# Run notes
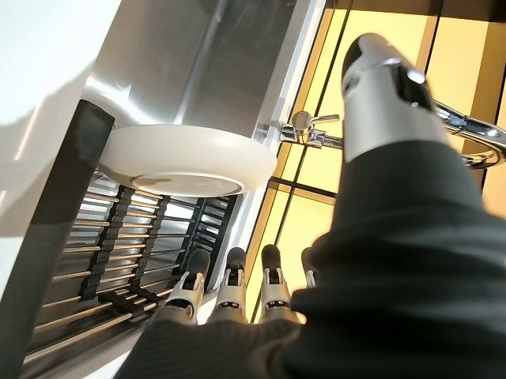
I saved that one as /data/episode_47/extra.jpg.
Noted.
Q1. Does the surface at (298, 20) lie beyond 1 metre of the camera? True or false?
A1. False

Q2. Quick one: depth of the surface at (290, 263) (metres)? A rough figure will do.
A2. 0.58 metres

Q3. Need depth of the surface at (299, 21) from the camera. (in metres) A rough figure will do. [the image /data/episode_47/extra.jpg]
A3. 0.51 metres

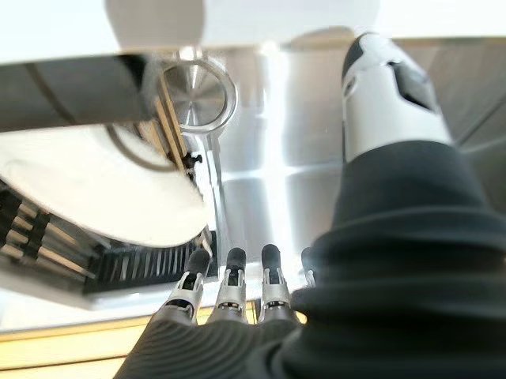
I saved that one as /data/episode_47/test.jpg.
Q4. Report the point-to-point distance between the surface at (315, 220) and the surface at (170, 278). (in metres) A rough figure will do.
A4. 0.26 metres

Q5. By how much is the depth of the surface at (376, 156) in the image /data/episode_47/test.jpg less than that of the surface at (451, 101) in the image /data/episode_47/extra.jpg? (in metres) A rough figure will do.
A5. 0.50 metres

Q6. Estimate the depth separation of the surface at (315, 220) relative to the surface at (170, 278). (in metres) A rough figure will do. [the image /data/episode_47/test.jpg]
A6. 0.06 metres

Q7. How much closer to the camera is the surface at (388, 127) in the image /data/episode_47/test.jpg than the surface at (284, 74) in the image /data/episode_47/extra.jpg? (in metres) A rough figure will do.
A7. 0.44 metres

